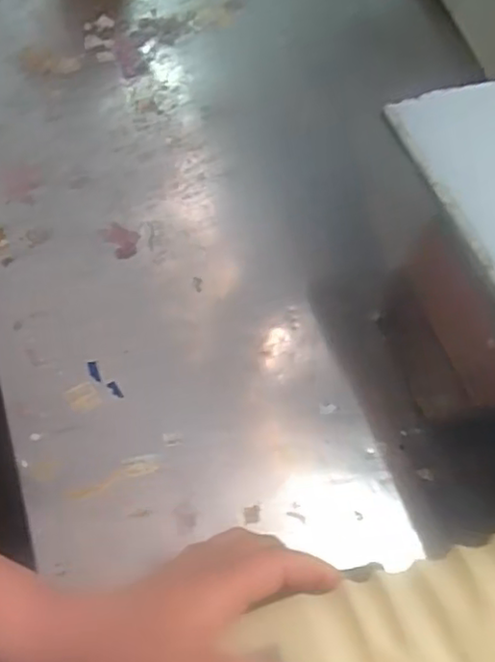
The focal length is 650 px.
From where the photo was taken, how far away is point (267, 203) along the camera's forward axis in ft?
1.918

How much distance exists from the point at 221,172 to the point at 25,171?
0.175 m

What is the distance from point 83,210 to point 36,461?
0.759 feet

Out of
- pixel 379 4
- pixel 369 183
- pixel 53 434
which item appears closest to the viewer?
pixel 53 434

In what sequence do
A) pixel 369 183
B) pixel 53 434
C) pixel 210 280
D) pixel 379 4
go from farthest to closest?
pixel 379 4, pixel 369 183, pixel 210 280, pixel 53 434

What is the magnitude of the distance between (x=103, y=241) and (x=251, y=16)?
0.345 meters

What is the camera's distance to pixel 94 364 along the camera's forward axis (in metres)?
0.467

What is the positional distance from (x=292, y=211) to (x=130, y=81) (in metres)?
0.216

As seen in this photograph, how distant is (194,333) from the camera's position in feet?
1.649

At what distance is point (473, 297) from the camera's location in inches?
16.50

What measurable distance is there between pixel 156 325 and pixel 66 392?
0.089m

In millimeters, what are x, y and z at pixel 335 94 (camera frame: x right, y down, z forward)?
(72, -217, 660)

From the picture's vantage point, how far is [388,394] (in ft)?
1.647

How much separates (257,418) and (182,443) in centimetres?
5.8

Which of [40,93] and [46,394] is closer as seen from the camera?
[46,394]

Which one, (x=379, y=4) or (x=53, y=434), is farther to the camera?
(x=379, y=4)

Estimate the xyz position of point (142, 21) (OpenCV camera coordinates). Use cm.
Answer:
(-11.7, -31.8, 69.6)

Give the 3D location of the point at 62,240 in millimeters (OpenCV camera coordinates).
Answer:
(-157, -74, 526)

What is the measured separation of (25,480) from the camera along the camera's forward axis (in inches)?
16.17

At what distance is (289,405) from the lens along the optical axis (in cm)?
48.1

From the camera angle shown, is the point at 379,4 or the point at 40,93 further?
the point at 379,4

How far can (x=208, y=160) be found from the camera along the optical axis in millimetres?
603

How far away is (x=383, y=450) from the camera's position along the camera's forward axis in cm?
47.4
